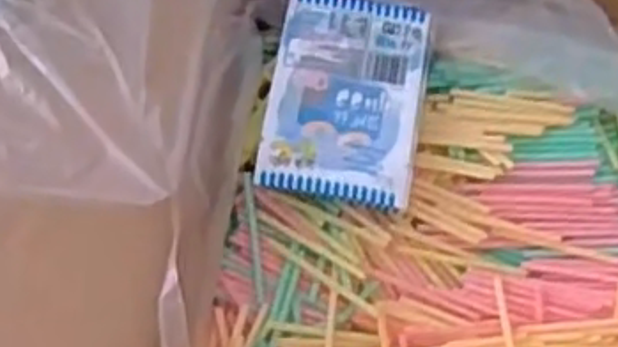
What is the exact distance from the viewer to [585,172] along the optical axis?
0.49m

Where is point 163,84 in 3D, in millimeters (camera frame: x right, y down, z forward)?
(-63, -39, 441)

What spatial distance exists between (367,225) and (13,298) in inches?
6.67

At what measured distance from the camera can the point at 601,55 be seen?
1.543 feet

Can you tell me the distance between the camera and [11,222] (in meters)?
0.41

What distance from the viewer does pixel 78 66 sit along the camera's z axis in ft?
1.46

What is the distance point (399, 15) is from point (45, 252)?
0.685 feet

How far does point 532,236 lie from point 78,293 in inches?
8.58

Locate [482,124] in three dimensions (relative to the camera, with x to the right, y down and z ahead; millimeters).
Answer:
(87, -24, 500)

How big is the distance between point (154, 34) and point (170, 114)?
0.04m

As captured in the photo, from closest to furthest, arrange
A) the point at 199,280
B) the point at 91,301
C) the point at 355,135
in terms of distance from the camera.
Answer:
the point at 91,301 < the point at 199,280 < the point at 355,135

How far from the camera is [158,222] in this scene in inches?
16.06

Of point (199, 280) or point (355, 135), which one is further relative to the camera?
point (355, 135)

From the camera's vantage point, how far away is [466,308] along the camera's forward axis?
47.3 centimetres

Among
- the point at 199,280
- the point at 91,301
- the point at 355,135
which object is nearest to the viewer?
the point at 91,301

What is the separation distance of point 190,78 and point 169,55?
1.6 cm

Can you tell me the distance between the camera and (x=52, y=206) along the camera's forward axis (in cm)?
41.6

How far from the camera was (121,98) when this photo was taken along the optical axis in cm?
44.2

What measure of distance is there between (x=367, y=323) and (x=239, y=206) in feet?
0.28

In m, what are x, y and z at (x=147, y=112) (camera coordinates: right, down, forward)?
(-0.070, -0.026, 0.439)

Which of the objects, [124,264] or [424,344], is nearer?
[124,264]

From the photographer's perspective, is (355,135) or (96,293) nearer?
(96,293)

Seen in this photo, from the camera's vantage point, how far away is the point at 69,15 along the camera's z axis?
45.6 cm
